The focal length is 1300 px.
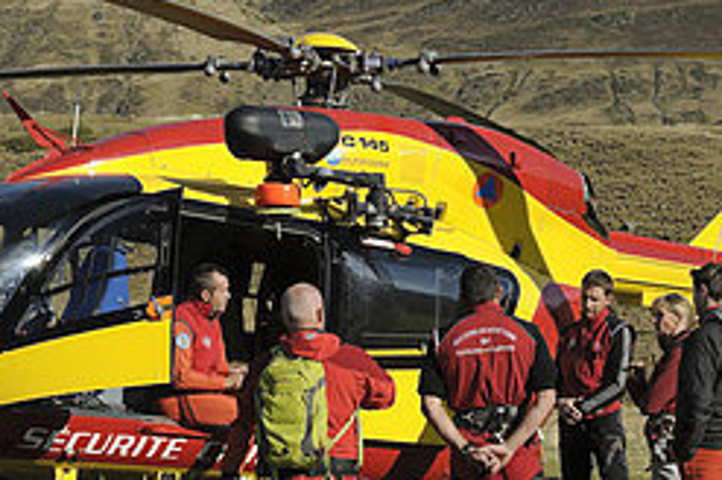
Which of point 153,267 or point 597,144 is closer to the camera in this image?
point 153,267

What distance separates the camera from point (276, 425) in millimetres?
6393

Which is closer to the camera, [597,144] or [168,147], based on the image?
[168,147]

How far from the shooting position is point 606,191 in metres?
43.7

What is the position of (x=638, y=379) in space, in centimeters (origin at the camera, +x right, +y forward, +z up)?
(188, 872, -94)

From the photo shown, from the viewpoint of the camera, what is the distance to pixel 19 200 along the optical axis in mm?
8698

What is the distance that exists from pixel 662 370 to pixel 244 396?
2.87 m

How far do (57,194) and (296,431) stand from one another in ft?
10.5

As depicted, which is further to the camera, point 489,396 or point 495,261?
point 495,261

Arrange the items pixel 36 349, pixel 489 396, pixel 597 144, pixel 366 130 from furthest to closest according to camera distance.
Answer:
pixel 597 144 → pixel 366 130 → pixel 36 349 → pixel 489 396

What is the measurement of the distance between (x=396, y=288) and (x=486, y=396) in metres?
2.67

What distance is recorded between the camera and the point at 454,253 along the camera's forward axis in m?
9.69

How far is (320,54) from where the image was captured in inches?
371

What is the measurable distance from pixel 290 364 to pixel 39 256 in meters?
2.69

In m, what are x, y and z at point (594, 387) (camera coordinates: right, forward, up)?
(1.59, 8.80, -1.00)

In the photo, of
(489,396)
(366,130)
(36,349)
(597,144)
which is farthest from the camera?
(597,144)

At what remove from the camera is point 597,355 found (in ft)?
28.9

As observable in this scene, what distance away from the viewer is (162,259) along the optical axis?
8916 millimetres

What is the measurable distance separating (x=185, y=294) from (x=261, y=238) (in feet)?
2.40

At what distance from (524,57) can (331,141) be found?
1483 millimetres

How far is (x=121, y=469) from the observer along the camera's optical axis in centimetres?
858

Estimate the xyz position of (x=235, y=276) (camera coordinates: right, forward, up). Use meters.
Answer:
(-0.92, 9.49, -0.27)

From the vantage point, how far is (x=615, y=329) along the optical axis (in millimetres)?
8743
